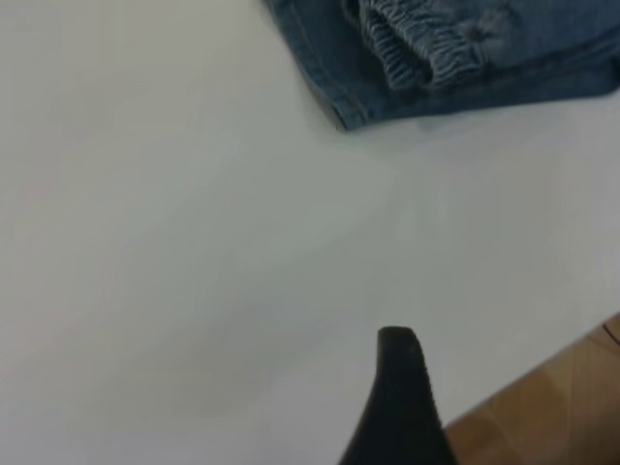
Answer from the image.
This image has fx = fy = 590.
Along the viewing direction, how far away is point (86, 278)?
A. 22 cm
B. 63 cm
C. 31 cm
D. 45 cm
D. 45 cm
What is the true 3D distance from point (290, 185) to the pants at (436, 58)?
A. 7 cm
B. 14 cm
B. 14 cm
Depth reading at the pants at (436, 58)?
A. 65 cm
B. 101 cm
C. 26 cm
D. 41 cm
D. 41 cm
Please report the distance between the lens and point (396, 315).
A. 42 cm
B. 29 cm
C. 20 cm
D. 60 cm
A. 42 cm
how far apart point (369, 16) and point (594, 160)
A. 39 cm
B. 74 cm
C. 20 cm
C. 20 cm
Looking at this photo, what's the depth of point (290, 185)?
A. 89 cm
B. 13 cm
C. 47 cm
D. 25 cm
C. 47 cm
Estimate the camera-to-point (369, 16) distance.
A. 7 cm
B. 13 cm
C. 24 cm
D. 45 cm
D. 45 cm
